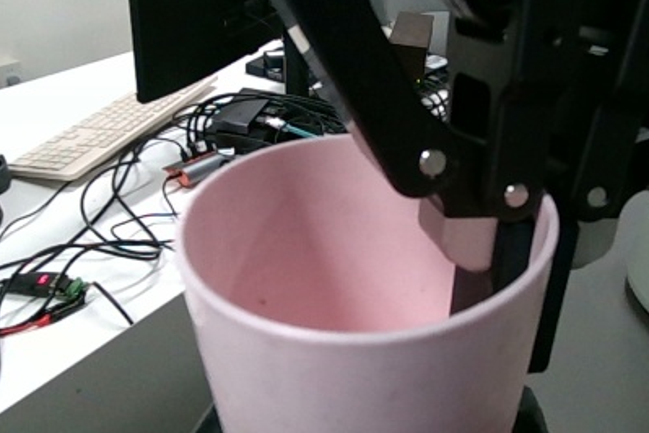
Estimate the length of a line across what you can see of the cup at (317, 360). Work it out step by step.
True size ≈ 5.5 cm
Endpoints: (195, 332), (517, 406)
Size in the image = √((517 - 195)² + (406 - 332)²) = 330 px
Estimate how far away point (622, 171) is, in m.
0.131
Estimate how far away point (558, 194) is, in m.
0.134
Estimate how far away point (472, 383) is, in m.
0.094
